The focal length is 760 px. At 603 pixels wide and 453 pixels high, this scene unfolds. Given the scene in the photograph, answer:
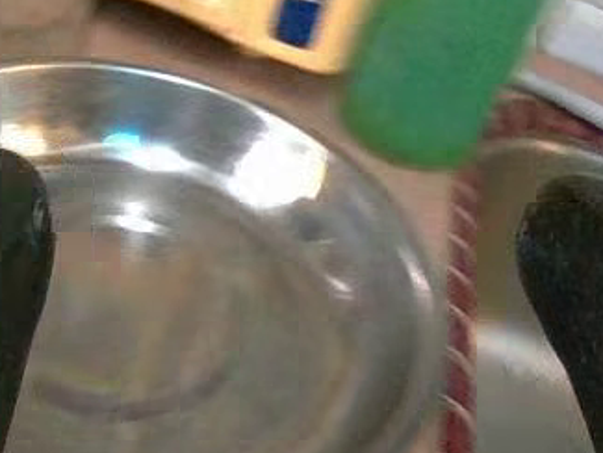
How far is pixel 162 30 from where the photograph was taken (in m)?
0.312

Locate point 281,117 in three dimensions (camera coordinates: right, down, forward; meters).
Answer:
(-0.007, -0.035, 0.241)

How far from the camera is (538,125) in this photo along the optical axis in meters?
0.379

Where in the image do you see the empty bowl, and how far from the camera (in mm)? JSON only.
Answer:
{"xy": [128, 303], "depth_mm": 207}

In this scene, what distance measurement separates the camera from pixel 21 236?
0.084 m

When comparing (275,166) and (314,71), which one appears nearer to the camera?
(275,166)

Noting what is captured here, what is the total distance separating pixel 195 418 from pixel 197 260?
56 mm

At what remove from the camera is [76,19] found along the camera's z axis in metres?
0.273

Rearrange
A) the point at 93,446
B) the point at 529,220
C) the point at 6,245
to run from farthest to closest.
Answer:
the point at 93,446 → the point at 529,220 → the point at 6,245

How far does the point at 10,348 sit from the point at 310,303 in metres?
0.141

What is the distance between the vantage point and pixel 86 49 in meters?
0.291

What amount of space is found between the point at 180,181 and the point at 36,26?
8.1 centimetres

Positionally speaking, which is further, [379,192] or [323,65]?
[323,65]

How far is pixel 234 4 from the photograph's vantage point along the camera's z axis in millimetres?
283

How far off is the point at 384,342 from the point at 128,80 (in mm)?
113

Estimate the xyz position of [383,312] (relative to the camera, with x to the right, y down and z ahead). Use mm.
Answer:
(22, 24, 210)

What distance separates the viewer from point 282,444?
0.180 meters

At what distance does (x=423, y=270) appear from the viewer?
21.5 centimetres
